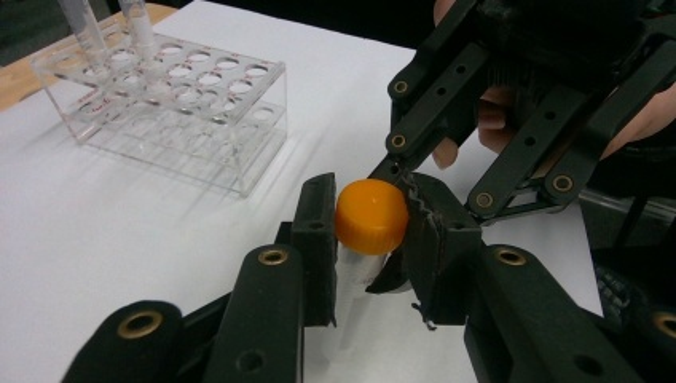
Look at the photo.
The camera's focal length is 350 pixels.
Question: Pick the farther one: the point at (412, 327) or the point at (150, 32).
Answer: The point at (150, 32)

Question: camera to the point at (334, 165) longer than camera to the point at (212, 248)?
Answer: Yep

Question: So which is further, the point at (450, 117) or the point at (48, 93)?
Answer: The point at (48, 93)

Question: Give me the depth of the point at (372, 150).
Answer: 31.1 cm

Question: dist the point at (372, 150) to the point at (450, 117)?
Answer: 17.5 cm

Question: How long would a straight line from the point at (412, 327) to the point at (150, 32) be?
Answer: 28.2 cm

